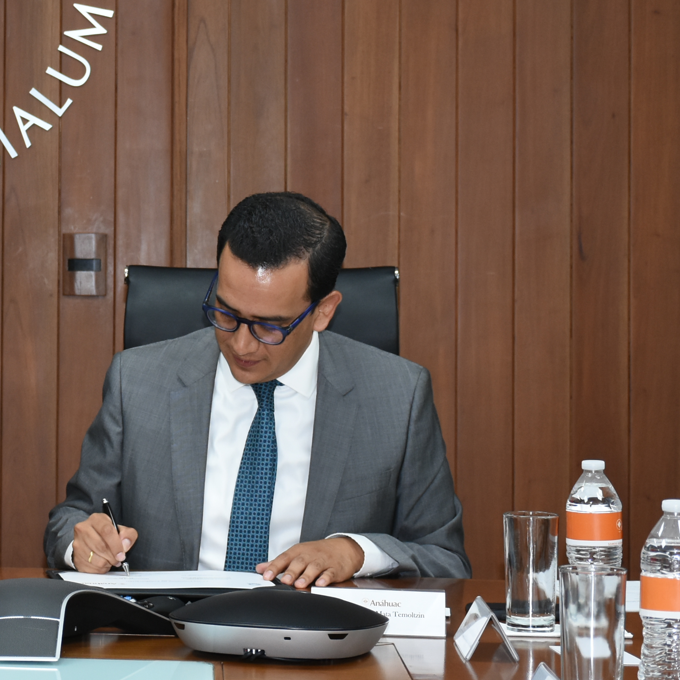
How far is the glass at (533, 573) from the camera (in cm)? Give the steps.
Endpoints: (530, 511), (530, 635)
Physical size ≈ 14.5 cm
Size in pixels = 635 − 511 = 124 px
Focal length ≈ 2540 px
Depth = focal length × physical size / size in pixels = 2540 × 14.5 / 124 = 297.0 cm
